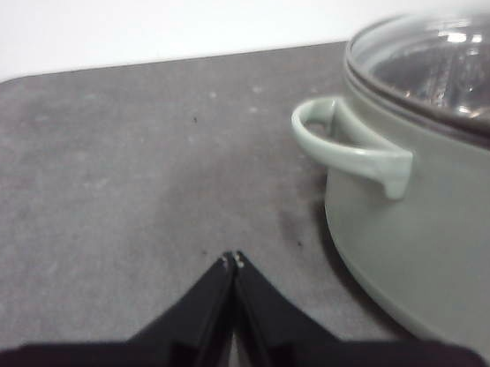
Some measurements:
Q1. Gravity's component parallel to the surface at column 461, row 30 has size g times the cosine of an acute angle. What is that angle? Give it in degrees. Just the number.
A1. 33

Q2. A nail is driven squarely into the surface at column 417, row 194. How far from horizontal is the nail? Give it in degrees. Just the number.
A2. 4

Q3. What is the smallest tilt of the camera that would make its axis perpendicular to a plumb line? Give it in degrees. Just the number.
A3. 34

